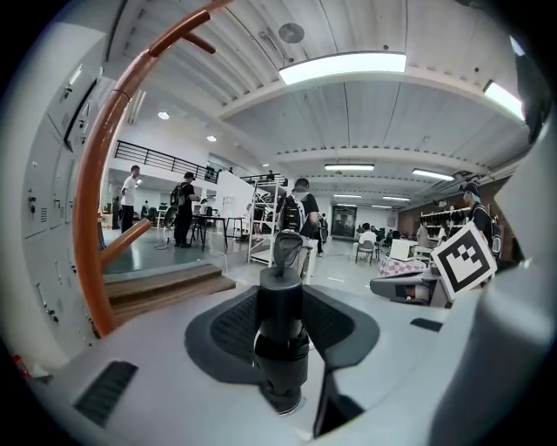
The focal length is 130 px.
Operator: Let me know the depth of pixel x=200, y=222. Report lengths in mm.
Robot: 2879
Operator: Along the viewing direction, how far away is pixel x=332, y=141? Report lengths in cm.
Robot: 244.1
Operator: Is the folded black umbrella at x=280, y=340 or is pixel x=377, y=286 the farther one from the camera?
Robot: pixel x=377, y=286
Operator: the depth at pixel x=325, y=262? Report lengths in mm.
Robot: 3504
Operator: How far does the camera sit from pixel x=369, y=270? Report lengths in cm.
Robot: 298.9
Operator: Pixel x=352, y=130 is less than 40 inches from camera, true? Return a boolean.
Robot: False
